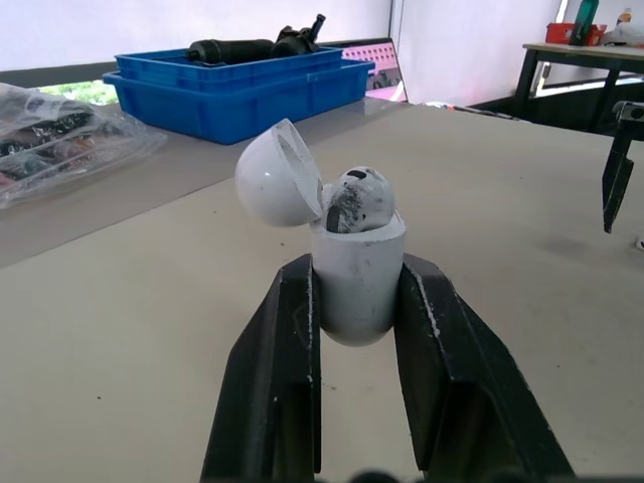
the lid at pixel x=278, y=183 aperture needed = 18mm
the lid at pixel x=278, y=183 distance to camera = 72mm
